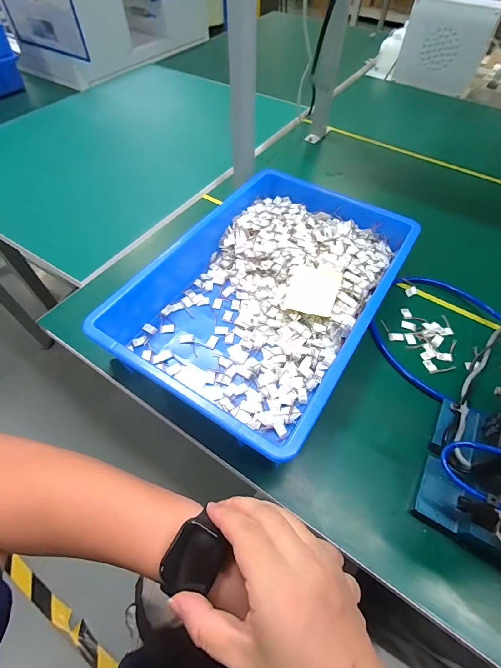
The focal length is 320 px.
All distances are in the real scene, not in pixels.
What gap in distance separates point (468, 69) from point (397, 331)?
3.166ft

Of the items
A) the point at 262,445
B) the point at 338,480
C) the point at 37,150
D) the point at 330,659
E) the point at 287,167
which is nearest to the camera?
the point at 330,659

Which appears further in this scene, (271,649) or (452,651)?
(452,651)

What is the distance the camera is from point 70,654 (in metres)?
0.819

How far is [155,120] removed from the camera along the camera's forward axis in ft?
3.552

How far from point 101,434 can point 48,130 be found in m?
1.113

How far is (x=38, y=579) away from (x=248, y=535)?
102.1 centimetres

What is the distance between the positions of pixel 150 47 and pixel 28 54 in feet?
1.181

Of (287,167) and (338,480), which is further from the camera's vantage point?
(287,167)

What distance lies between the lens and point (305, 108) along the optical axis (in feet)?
2.850

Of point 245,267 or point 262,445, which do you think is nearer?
point 262,445

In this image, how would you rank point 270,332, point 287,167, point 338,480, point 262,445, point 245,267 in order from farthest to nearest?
point 287,167
point 245,267
point 270,332
point 338,480
point 262,445

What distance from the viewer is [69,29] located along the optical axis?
851 mm

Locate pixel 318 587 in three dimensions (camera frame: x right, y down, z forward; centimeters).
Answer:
(4.1, 15.2, 19.5)

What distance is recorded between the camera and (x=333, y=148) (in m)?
0.817

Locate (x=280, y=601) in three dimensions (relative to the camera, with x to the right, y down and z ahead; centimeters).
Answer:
(1.7, 15.1, 18.3)

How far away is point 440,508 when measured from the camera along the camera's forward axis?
343 mm

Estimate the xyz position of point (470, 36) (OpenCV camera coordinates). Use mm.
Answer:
(593, -804, 877)

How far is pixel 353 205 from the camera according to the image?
55.9cm

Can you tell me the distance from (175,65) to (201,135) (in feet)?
0.817

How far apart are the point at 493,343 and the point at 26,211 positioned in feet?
4.030

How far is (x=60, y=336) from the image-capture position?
0.485 m

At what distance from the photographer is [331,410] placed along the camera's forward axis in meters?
0.418
